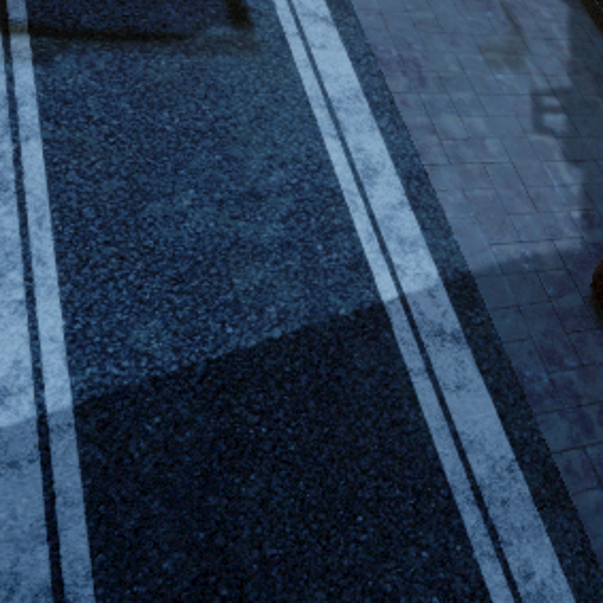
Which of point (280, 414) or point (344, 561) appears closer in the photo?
point (344, 561)

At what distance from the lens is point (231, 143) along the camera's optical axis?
306 inches

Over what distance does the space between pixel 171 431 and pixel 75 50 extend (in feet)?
15.5

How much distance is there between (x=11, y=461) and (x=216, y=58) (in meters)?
5.22

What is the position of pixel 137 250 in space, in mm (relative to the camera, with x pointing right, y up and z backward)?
(-1433, 421, -6754)

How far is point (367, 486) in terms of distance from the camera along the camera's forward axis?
5.53m

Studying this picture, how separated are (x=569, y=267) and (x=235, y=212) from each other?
3.66 meters

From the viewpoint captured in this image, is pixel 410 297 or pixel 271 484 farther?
pixel 410 297

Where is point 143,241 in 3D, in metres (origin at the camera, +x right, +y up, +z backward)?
(-1.39, 0.50, -6.82)

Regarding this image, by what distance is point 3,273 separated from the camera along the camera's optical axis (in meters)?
6.43

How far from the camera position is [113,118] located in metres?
7.76

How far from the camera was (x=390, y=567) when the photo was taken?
5.13 m

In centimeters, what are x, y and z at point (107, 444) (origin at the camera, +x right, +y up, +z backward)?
(-145, -114, -556)

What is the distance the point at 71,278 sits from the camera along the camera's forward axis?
6478 mm

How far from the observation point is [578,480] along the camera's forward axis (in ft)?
18.9

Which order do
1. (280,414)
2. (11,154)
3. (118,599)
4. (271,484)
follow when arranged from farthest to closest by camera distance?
1. (11,154)
2. (280,414)
3. (271,484)
4. (118,599)

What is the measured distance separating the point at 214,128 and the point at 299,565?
480 cm

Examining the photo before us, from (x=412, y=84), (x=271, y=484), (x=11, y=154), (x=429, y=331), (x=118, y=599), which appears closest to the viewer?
(x=118, y=599)

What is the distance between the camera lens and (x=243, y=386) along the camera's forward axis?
5994 millimetres

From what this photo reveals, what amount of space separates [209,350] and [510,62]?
626cm

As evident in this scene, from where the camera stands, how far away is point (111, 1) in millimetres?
8932

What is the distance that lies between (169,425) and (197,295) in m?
1.33

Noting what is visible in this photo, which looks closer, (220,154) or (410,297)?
(410,297)
